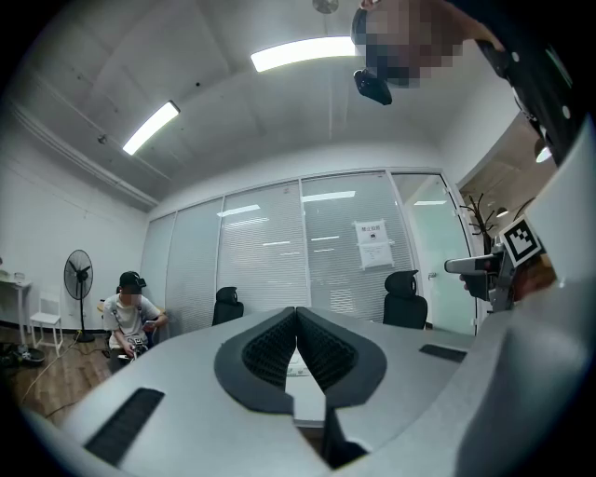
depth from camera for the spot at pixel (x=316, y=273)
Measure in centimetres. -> 132.5 cm
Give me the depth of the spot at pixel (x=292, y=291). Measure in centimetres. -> 132.0 cm
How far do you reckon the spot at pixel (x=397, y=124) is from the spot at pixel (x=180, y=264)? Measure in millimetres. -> 4010 mm
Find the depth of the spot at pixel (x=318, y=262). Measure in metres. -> 1.352 m
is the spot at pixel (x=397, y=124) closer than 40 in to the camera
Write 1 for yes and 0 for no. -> 0
